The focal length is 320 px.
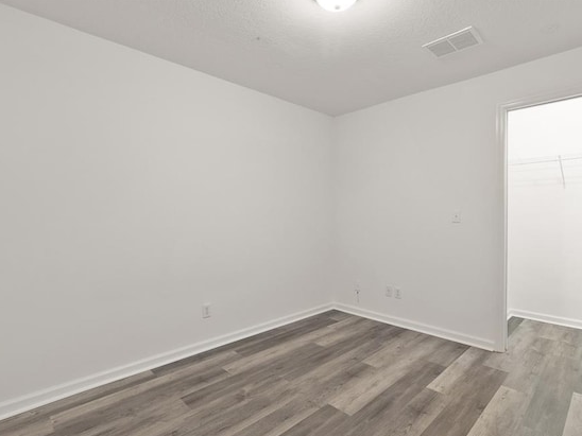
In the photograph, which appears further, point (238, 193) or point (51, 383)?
point (238, 193)

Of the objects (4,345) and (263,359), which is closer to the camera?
(4,345)

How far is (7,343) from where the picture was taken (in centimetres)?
216

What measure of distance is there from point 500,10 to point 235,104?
232 cm

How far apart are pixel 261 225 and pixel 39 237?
6.14 feet

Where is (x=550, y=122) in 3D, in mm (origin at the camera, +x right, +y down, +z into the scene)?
(3000, -1103, 3561)

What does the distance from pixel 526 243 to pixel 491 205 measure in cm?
140

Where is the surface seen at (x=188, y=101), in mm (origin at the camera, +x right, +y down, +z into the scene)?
(-917, -1054, 2987)

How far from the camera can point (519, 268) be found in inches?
151

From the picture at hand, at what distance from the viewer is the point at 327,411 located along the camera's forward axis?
2.07 meters

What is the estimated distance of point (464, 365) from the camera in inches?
103

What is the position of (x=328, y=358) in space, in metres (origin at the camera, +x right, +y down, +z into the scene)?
(0.34, 1.24, 2.83)

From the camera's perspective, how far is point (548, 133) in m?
3.57

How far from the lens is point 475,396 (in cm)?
215

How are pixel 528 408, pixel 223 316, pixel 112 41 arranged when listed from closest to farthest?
pixel 528 408 < pixel 112 41 < pixel 223 316

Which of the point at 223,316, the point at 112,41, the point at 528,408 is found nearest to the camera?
the point at 528,408

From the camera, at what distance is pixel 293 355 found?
2.90 metres

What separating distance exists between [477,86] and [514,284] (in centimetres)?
249

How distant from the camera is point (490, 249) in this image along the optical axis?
2917mm

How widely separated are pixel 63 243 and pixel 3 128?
0.80 metres

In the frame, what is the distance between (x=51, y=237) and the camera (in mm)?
2314

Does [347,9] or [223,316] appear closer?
[347,9]

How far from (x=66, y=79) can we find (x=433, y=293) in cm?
368
